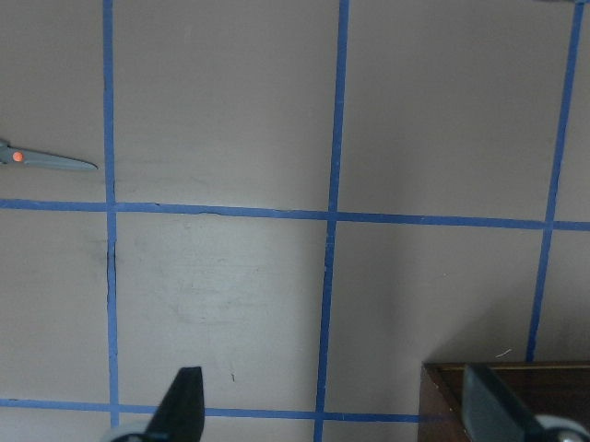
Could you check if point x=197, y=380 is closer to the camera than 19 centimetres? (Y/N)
Y
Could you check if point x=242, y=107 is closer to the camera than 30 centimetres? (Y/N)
N
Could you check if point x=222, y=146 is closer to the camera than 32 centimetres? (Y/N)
N
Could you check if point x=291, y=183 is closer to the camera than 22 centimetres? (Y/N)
N
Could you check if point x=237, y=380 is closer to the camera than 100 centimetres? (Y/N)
Y
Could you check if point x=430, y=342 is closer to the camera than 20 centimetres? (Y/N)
N
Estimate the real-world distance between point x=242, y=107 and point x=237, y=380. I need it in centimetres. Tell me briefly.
Looks like 31.2 centimetres.
